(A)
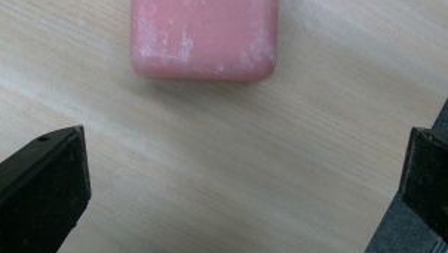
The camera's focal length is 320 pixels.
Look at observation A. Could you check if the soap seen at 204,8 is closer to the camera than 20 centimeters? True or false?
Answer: true
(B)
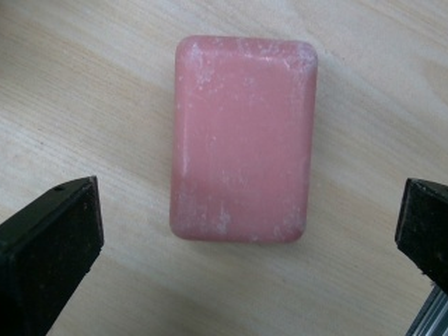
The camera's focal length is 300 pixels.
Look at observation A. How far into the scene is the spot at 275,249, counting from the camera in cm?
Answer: approx. 15.2 centimeters
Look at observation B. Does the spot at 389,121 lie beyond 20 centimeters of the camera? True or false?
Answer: false
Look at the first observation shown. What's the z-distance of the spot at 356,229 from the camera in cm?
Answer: approx. 15.3 centimeters
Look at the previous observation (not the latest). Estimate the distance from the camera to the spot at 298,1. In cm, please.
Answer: approx. 13.9 centimeters
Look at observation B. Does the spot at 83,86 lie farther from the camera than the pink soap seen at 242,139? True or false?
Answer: true
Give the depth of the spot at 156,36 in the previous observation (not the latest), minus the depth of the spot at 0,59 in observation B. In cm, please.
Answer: -2.5 centimeters
